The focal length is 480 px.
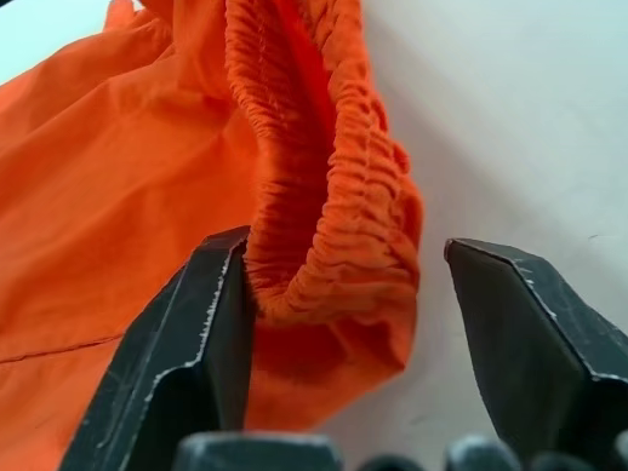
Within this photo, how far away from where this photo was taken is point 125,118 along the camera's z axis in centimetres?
21.6

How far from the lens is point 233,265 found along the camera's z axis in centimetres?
7.3

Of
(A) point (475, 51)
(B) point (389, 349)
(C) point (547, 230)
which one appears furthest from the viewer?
(A) point (475, 51)

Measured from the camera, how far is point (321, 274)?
0.074 metres

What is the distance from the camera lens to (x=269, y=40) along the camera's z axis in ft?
0.325

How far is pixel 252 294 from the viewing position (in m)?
0.078

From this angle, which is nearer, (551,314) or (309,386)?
(551,314)

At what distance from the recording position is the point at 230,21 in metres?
0.099

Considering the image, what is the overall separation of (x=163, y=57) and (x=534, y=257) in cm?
21.1

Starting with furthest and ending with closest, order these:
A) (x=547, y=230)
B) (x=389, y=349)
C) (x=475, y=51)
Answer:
(x=475, y=51), (x=547, y=230), (x=389, y=349)

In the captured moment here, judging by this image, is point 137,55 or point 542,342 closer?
point 542,342

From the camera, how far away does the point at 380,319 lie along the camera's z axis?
90mm

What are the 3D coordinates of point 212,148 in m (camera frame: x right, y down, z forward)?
(-0.040, -0.035, 0.188)

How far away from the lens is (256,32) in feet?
0.324

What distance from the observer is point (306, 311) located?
7.8 cm

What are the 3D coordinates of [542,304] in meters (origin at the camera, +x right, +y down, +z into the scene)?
(0.032, 0.010, 0.067)

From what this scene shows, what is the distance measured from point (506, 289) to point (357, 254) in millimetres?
24

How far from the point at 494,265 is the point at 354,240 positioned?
0.024 metres

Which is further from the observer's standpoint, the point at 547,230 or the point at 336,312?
the point at 547,230

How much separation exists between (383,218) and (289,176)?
18 mm

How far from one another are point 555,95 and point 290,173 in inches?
4.79

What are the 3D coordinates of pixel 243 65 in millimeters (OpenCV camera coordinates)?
(-14, -34, 96)

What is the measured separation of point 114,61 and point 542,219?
22.8 centimetres
